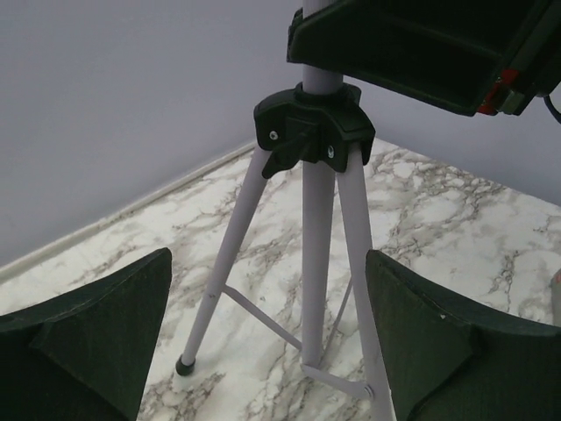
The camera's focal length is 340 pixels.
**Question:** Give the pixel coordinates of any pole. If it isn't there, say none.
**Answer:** (317, 228)

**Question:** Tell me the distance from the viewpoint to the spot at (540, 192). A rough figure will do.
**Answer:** ~23 inches.

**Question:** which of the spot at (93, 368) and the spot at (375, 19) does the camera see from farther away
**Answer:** The spot at (375, 19).

